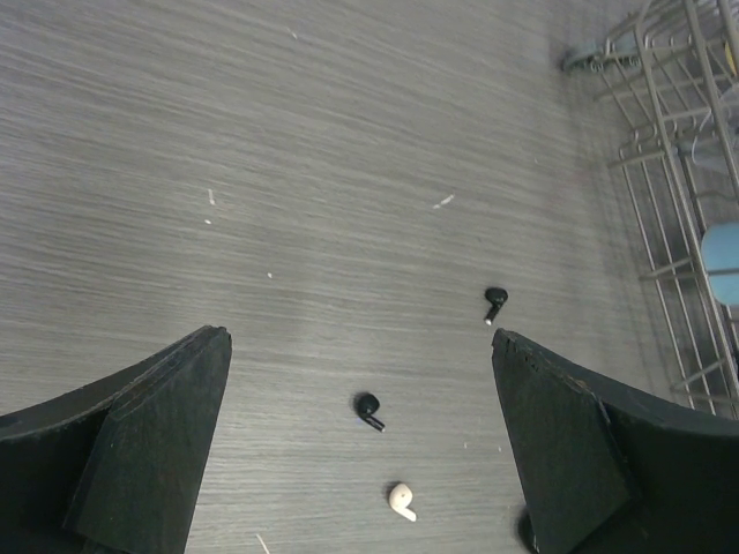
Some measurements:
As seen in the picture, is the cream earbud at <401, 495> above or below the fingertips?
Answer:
The cream earbud at <401, 495> appears below the fingertips in the picture.
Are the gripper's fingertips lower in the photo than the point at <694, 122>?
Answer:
Yes.
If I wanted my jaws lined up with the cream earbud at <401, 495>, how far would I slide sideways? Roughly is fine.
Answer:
Centering the tool tip on the cream earbud at <401, 495> calls for a sideways translation of 1 inch right.
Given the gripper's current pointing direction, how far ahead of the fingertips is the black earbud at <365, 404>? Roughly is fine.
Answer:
The fingertips would draw level with the black earbud at <365, 404> after a forward move of 2 inches.
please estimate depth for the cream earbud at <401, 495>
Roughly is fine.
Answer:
The image puts the cream earbud at <401, 495> at a depth of 13 inches.
